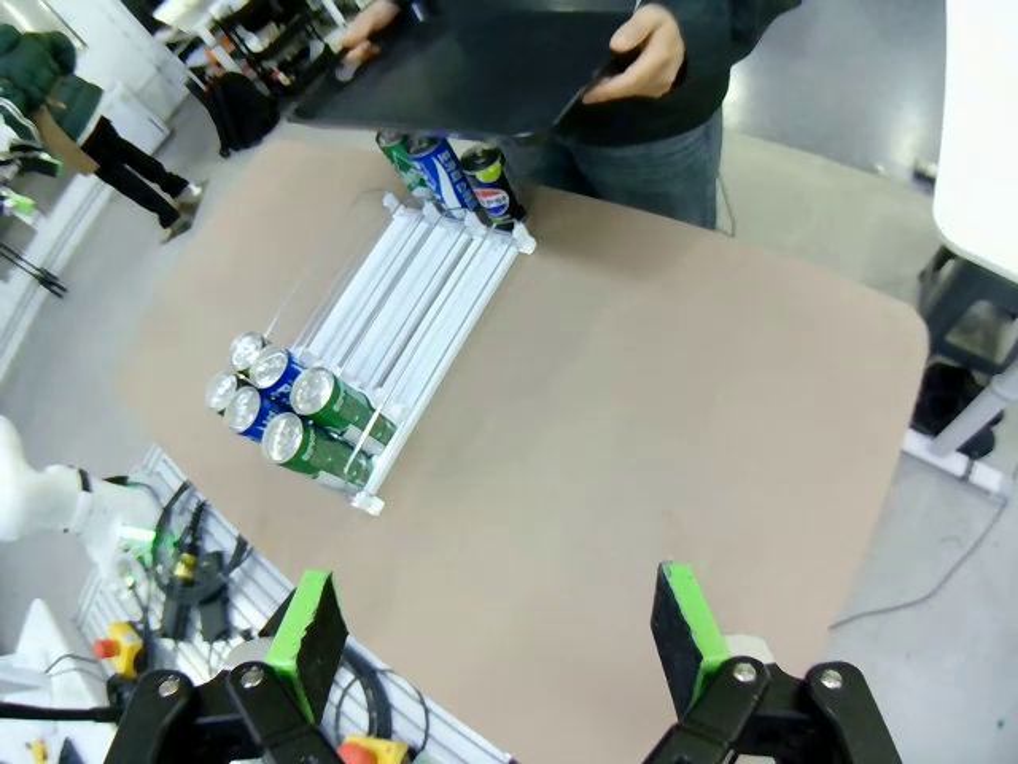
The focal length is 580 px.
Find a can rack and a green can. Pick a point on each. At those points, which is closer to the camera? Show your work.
Can rack: at (398, 317), depth ≈ 72.0 cm
Green can: at (295, 444), depth ≈ 52.8 cm
Comparison: 52.8 < 72.0
Answer: green can
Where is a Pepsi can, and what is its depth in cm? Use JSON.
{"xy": [433, 155], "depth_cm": 65.3}
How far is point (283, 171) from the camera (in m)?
0.969
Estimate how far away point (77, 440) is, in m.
2.395
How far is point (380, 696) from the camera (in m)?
0.689
